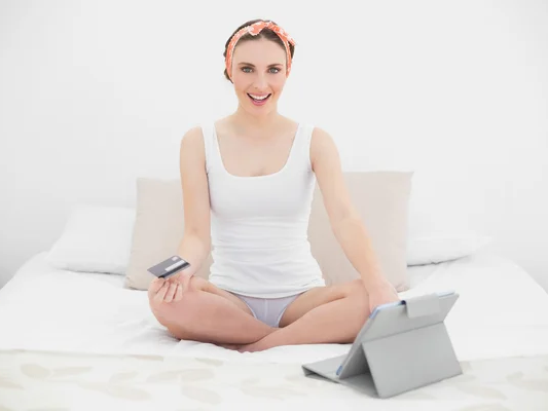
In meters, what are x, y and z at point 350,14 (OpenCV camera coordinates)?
(0.32, -0.81, 2.81)

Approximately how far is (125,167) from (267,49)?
47.4 inches

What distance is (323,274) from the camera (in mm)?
2260

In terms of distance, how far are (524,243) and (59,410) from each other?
2.27m

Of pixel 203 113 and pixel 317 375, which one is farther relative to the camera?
pixel 203 113

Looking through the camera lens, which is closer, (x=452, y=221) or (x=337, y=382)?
(x=337, y=382)

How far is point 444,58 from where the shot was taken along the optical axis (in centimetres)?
282

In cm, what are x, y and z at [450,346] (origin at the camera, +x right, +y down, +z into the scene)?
(37, 30, 138)

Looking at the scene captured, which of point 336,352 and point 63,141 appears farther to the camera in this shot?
point 63,141

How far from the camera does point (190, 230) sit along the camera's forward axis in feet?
6.00

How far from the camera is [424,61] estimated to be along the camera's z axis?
282cm

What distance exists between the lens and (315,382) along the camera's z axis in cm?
130

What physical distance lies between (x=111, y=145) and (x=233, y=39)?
3.73ft

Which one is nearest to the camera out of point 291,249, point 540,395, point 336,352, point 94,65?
point 540,395

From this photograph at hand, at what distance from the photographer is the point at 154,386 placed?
1.25 meters

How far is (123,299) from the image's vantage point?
6.75ft

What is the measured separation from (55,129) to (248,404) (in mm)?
1978

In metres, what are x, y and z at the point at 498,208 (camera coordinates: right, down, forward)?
(0.97, 0.01, 2.85)

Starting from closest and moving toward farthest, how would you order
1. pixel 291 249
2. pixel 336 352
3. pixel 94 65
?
1. pixel 336 352
2. pixel 291 249
3. pixel 94 65

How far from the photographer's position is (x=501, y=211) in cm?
285

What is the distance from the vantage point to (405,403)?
121 centimetres

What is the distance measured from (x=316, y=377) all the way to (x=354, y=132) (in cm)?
164

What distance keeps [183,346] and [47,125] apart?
159 cm
